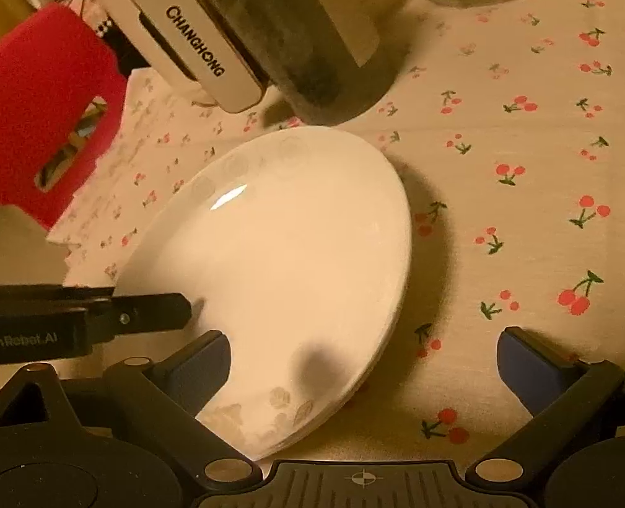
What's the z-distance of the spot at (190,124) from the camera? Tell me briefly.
Looks like 37.2 centimetres.
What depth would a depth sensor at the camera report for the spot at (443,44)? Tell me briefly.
Close to 25.6 centimetres.
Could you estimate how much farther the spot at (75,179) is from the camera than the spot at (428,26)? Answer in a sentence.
I'd say 33.2 centimetres.
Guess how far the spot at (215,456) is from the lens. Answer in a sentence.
That's 6.5 centimetres.
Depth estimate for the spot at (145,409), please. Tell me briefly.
Somewhere near 7.7 centimetres.
